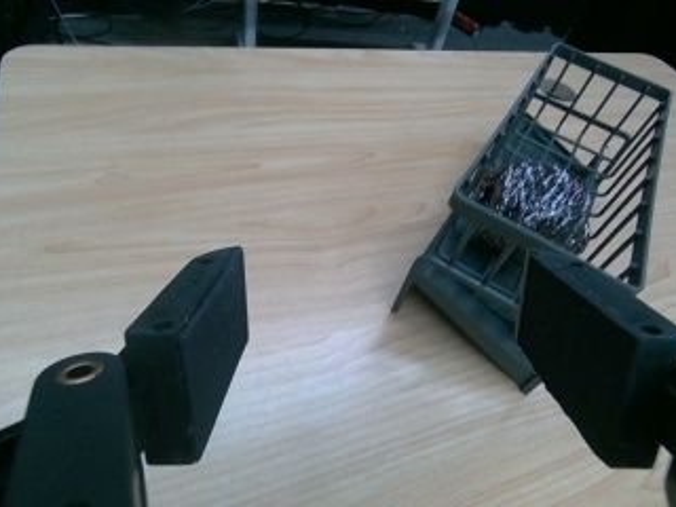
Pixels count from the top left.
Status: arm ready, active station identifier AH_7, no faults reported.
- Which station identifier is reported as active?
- AH_7
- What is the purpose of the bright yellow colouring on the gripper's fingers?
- The fingers are black, not yellow.
- Estimate the real-world distance between the scourer seen at (535, 197) and the spot at (326, 334). Tell me briefly.
- Around 5 inches.
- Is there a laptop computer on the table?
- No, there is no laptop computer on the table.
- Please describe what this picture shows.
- Two black gripper fingers are positioned above a light wood-grained table, on which a dark slatted basket holds a shiny, metallic-looking scouring pad.
